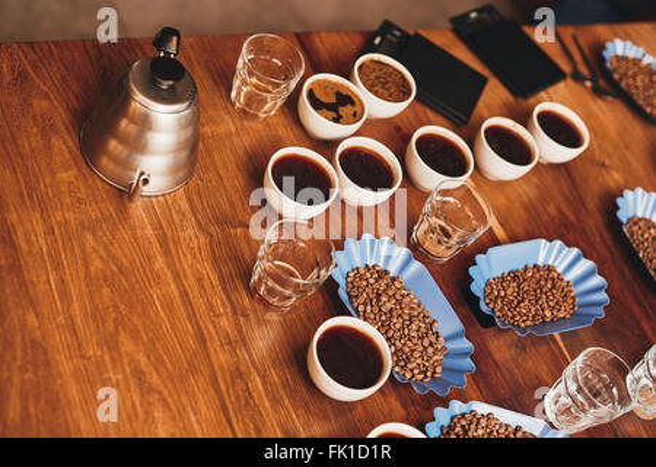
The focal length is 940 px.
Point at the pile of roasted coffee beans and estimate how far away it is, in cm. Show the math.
Position in the image: (398, 321)
Opposite edges: (357, 267), (438, 377)
Size in the image = √((438 − 357)² + (377 − 267)²) = 137 px
True size ≈ 14.8 cm
Distance = focal length × true size / size in the image = 940 × 14.8 / 137 = 101.5 cm
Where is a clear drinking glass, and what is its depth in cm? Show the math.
Position in the image: (290, 263)
Opposite edges: (264, 301), (312, 228)
Size in the image = √((312 − 264)² + (301 − 228)²) = 87 px
True size ≈ 9.4 cm
Distance = focal length × true size / size in the image = 940 × 9.4 / 87 = 101.6 cm
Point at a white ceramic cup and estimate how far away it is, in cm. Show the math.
Position in the image: (331, 383)
Opposite edges: (325, 394), (371, 326)
Size in the image = √((371 − 325)² + (394 − 326)²) = 82 px
True size ≈ 8.2 cm
Distance = focal length × true size / size in the image = 940 × 8.2 / 82 = 94.0 cm
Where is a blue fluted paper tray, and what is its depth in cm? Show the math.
Position in the image: (423, 294)
Opposite edges: (360, 238), (465, 381)
Size in the image = √((465 − 360)² + (381 − 238)²) = 177 px
True size ≈ 19.9 cm
Distance = focal length × true size / size in the image = 940 × 19.9 / 177 = 105.7 cm
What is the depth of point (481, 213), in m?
1.12
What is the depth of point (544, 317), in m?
1.09
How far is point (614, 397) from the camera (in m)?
1.05
